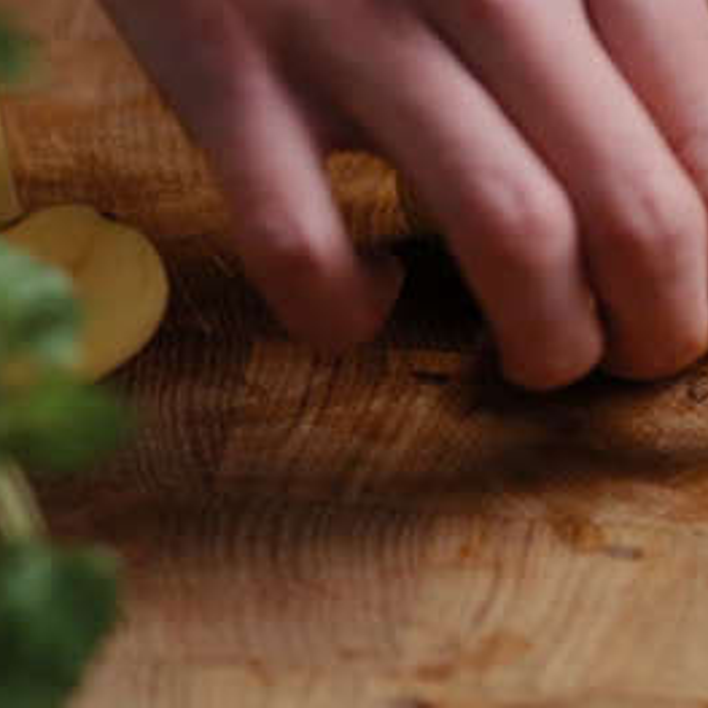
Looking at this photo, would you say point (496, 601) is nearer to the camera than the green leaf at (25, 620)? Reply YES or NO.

NO.

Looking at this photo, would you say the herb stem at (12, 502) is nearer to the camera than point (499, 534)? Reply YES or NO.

YES.

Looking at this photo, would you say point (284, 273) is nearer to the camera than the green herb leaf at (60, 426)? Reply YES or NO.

NO.

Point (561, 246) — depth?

Approximately 0.62 m.

